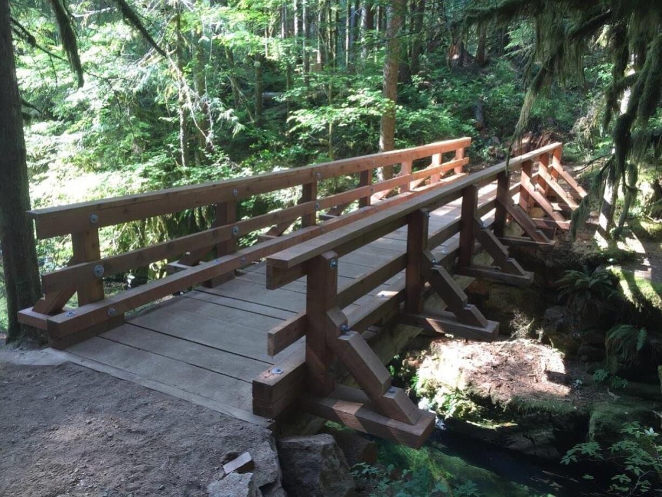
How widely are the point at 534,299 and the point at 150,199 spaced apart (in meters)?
7.32

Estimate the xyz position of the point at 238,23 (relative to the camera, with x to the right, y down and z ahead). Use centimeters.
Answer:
(-216, -524, 1290)

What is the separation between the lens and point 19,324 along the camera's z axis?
4.68 metres

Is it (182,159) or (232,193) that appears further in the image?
(182,159)

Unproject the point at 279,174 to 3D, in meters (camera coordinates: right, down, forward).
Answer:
(-0.51, -0.74, 5.51)

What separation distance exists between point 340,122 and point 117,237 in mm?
5661

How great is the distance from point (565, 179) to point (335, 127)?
21.1 feet

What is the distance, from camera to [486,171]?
621 cm

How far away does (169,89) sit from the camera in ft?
43.0

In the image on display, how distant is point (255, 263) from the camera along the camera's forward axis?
658 cm

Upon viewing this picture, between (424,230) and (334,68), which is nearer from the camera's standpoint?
(424,230)

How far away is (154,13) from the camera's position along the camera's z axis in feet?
42.3

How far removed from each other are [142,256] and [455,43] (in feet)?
12.3

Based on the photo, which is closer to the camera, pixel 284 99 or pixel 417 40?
pixel 417 40

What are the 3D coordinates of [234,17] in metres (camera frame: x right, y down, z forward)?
(-2.16, -5.14, 12.34)

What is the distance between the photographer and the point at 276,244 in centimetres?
559

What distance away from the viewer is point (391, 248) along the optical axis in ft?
22.1

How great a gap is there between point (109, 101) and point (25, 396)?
1194 centimetres

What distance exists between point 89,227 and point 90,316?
66cm

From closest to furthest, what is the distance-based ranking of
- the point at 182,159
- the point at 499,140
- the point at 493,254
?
the point at 493,254 → the point at 182,159 → the point at 499,140

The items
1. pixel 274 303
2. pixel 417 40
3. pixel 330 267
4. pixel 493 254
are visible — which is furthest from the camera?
pixel 417 40

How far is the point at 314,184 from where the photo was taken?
20.6 ft

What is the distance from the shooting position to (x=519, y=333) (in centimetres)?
944
